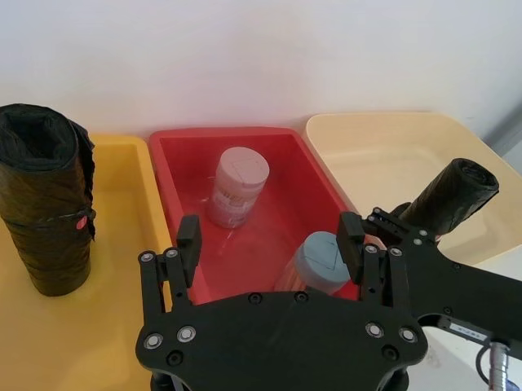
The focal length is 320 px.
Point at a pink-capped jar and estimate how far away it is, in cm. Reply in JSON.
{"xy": [243, 170], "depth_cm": 32.3}
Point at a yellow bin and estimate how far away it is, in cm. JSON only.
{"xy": [69, 342], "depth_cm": 25.2}
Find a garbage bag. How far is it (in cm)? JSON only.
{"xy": [47, 213], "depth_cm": 18.3}
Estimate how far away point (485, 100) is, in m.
0.657
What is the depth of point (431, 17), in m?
0.401
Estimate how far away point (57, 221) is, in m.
0.193
